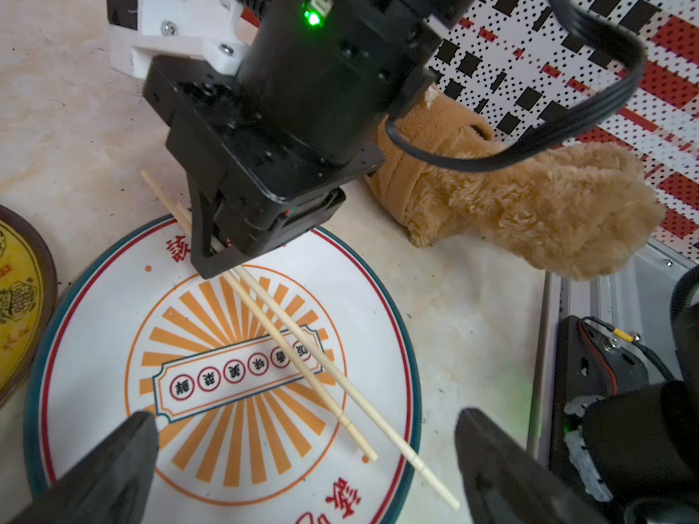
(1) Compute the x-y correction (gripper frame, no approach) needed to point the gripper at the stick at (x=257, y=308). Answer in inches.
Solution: left by 1.2 inches; down by 1.8 inches
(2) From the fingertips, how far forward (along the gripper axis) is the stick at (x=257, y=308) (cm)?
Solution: ~10.8 centimetres
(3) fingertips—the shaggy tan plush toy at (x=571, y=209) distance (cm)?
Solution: ~19.7 centimetres
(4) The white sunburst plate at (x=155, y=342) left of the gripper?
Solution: yes
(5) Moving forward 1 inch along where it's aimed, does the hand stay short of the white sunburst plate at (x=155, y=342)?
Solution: yes
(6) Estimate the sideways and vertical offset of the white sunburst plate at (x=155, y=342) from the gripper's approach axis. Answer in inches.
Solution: left by 3.3 inches; down by 1.9 inches
